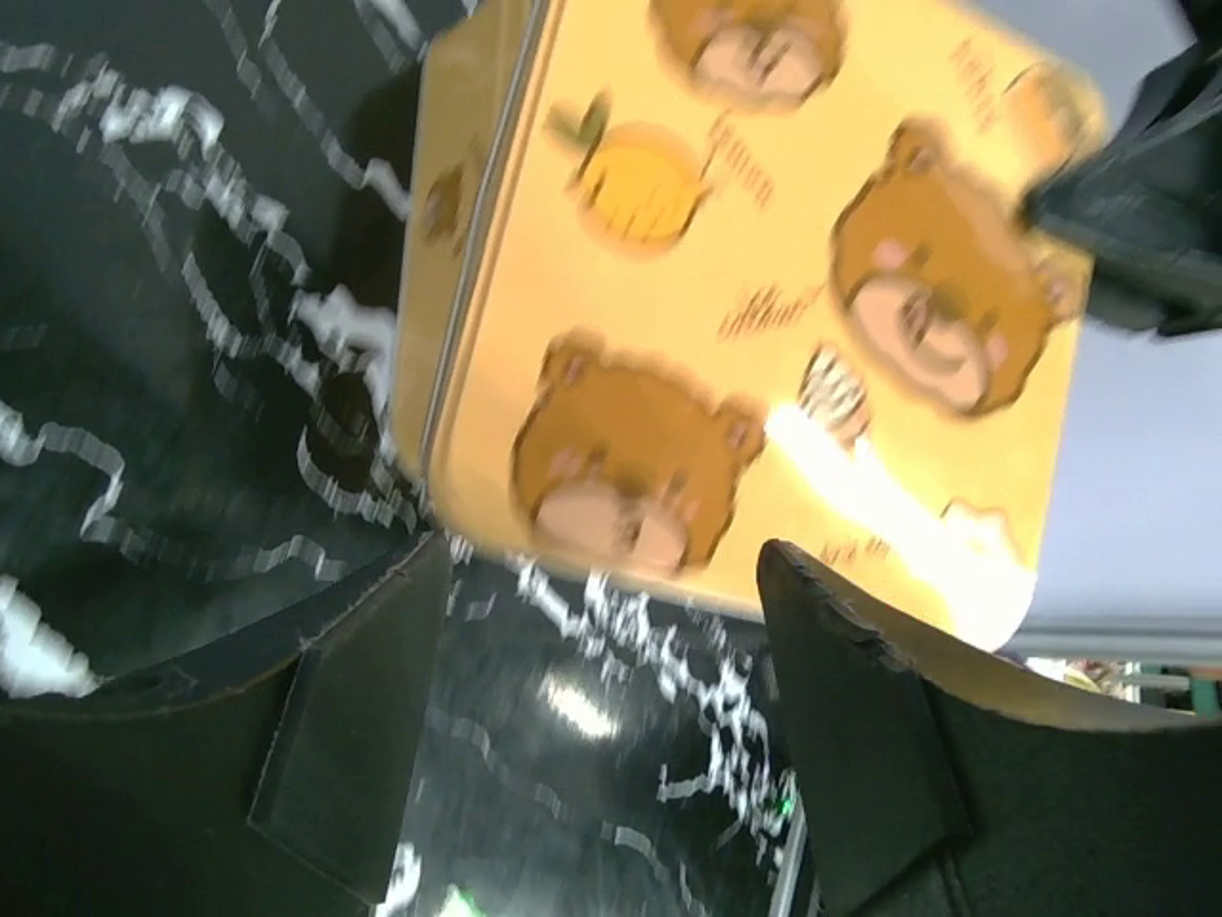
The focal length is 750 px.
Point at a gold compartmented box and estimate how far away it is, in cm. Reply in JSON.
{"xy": [732, 300], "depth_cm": 18.8}
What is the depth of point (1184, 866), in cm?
4.6
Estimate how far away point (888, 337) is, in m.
0.20
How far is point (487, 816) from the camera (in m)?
0.26
